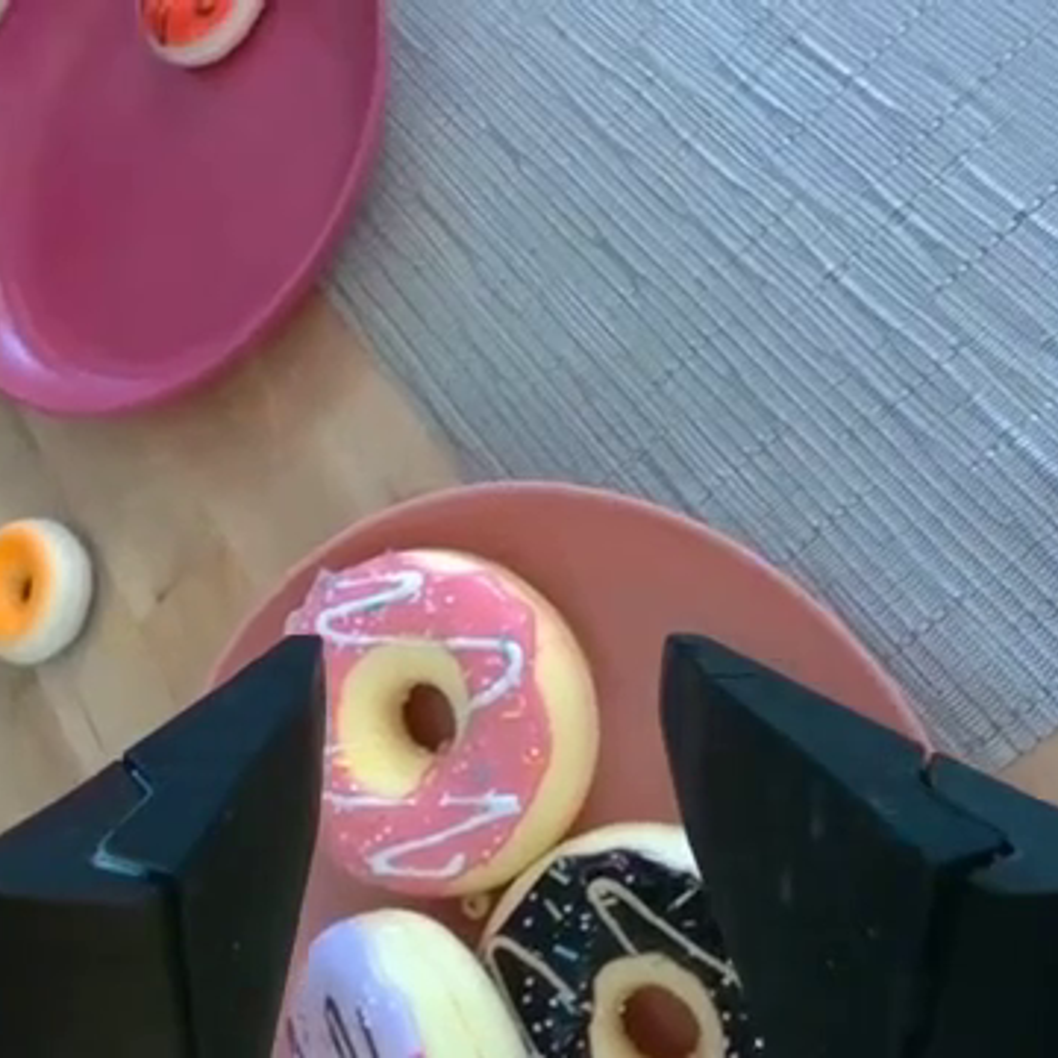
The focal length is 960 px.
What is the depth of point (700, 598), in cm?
20.8
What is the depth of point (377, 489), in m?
0.280
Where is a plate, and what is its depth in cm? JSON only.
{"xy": [148, 180], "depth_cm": 33.7}
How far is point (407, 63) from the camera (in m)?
0.298
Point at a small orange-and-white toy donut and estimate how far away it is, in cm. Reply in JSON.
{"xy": [30, 571], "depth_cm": 32.1}
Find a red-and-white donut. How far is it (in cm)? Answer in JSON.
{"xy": [430, 618], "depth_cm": 22.4}
